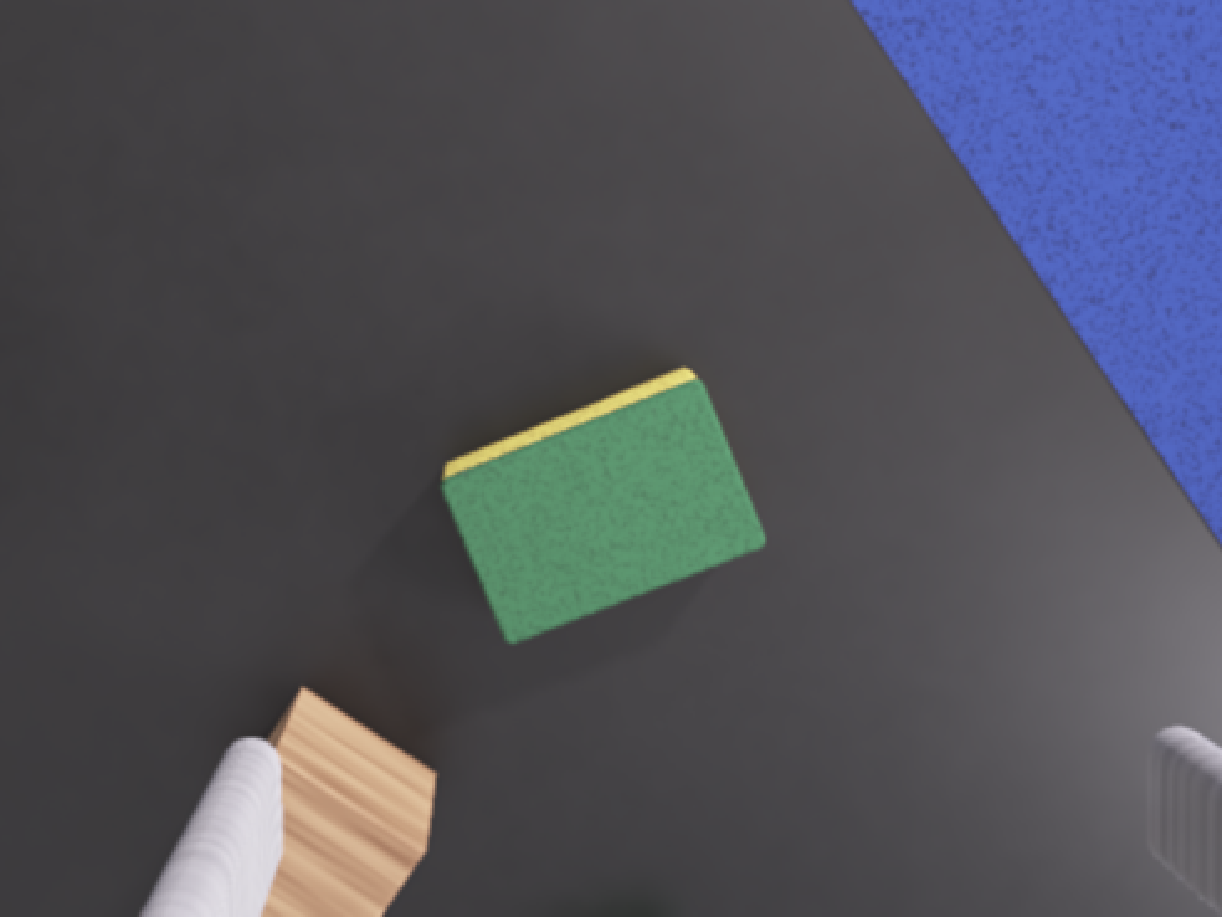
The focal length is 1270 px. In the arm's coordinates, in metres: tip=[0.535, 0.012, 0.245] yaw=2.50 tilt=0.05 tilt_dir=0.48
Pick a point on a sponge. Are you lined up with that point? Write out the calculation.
Sponge: at (602, 505)
Going straight down, the gripper lands at: (574, 406)
Offset right in the picture: about 0.008 m
Offset up in the picture: about -0.030 m
Picture right, in the arm's axes = (cos(yaw), sin(yaw)) = (cos(2.50), sin(2.50)) = (-0.801, 0.598)
Picture up, in the arm's axes = (-sin(yaw), cos(yaw)) = (-0.598, -0.801)
Move = offset right * picture right + offset up * picture up = 0.008 * (-0.801, 0.598) + (-0.030) * (-0.598, -0.801) = (0.012, 0.029) m
New position = tip + move = (0.535, 0.012) + (0.012, 0.029) = (0.547, 0.041) m
Distance to move = sqrt(0.012^2 + 0.029^2) = 0.031 m
Lined up (within 0.02 m)? 0.031 >= 0.02, so no
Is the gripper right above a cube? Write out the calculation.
Cube: at (343, 816)
Going straight down, the gripper lands at: (574, 406)
Offset right in the picture: about -0.085 m
Offset up in the picture: about -0.131 m
Picture right, in the arm's axes = (cos(yaw), sin(yaw)) = (cos(2.50), sin(2.50)) = (-0.801, 0.598)
Picture up, in the arm's axes = (-sin(yaw), cos(yaw)) = (-0.598, -0.801)
Move = offset right * picture right + offset up * picture up = -0.085 * (-0.801, 0.598) + (-0.131) * (-0.598, -0.801) = (0.146, 0.054) m
New position = tip + move = (0.535, 0.012) + (0.146, 0.054) = (0.681, 0.066) m
Distance to move = sqrt(0.146^2 + 0.054^2) = 0.156 m
Lined up (within 0.02 m)? 0.156 >= 0.02, so no
